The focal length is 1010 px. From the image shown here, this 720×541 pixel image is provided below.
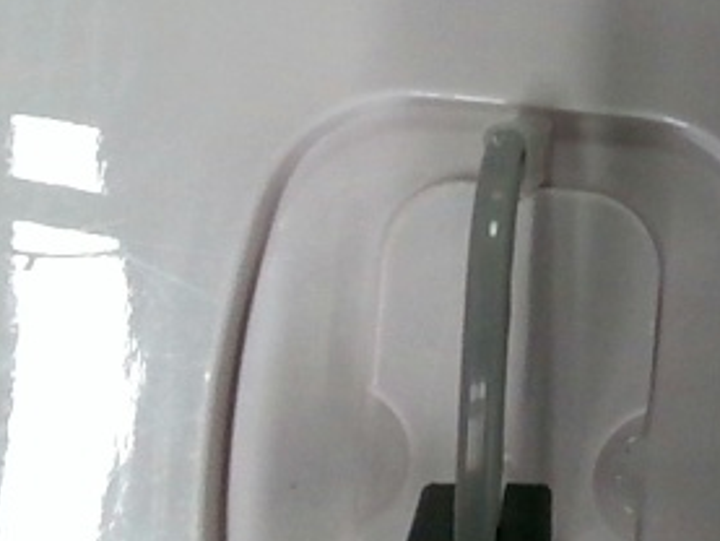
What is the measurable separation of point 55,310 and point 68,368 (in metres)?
0.011

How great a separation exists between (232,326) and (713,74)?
107 millimetres

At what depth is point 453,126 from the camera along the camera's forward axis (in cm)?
19.8

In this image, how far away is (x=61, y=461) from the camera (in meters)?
0.211

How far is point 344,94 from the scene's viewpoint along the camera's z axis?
0.201 meters

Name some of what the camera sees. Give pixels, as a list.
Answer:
- clear handle (492,290)

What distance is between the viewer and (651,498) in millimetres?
195

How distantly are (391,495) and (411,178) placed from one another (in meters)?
0.061

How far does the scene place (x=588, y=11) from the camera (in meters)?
0.192

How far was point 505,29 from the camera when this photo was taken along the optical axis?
0.639 ft

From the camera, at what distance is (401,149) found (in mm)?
200

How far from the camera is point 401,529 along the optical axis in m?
0.200

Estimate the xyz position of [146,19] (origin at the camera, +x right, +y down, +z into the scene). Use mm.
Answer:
(-41, -50, 205)

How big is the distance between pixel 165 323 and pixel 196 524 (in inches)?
1.52

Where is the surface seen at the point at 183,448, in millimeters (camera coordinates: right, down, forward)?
(-33, 34, 208)
